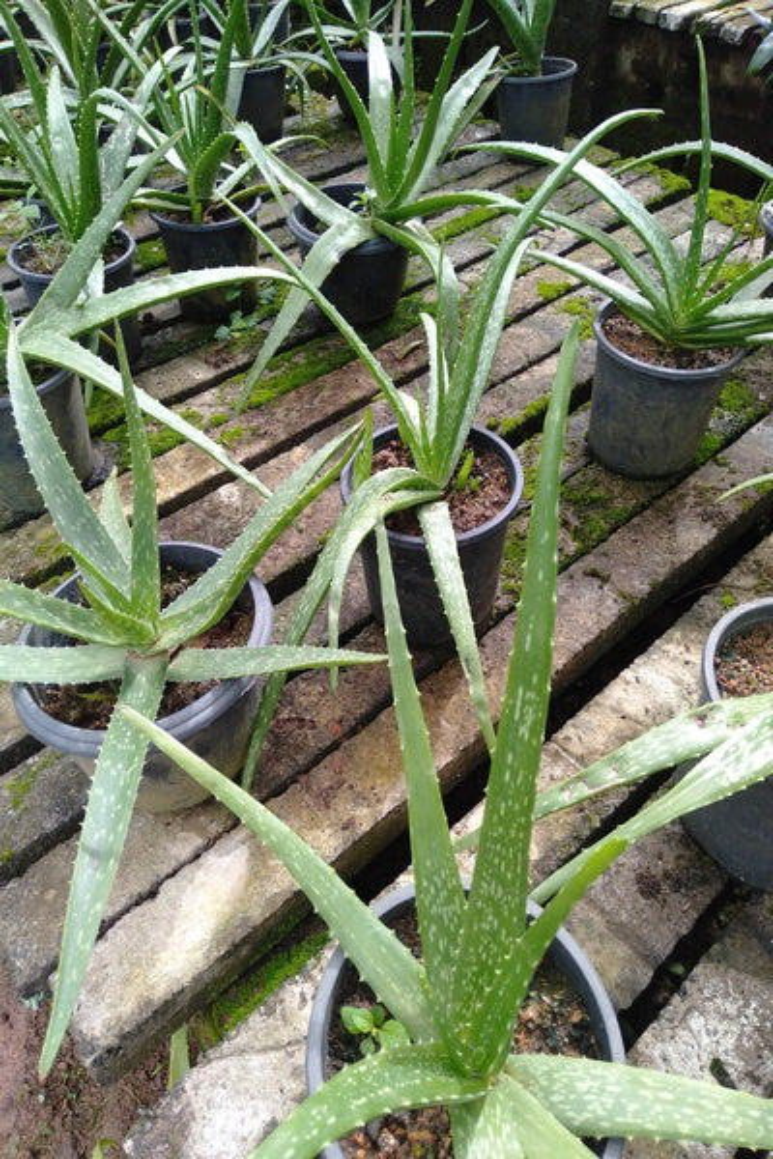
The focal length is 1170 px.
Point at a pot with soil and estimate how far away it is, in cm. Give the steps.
Pixel: (538, 1030)
Edge pixels: (306, 1065), (611, 1007)
Span in the image = sqrt((611 - 306)**2 + (1065 - 1007)**2) = 310 px
Real span ~ 20.9 cm
Distance = focal length * real span / span in the image = 1170 * 20.9 / 310 = 78.9 cm
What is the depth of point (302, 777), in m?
1.014
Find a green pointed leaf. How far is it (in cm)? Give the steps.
Pixel: (516, 756)
Edge pixels: (476, 1069), (574, 327)
Span in the image = sqrt((574 - 476)**2 + (1069 - 327)**2) = 748 px
Real span ~ 37.4 cm
Distance = focal length * real span / span in the image = 1170 * 37.4 / 748 = 58.5 cm
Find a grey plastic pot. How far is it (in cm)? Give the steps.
Pixel: (557, 955)
Edge pixels: (314, 1001), (611, 1005)
Span in the image = sqrt((611 - 314)**2 + (1005 - 1001)**2) = 297 px
Real span ~ 19.5 cm
Distance = focal length * real span / span in the image = 1170 * 19.5 / 297 = 76.8 cm
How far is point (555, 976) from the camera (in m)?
0.815
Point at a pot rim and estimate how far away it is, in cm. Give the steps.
Pixel: (174, 719)
Edge pixels: (33, 734), (273, 615)
Span in the image = sqrt((273 - 33)**2 + (734 - 615)**2) = 268 px
Real span ~ 20.4 cm
Distance = focal length * real span / span in the image = 1170 * 20.4 / 268 = 89.1 cm
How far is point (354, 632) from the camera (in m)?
1.128
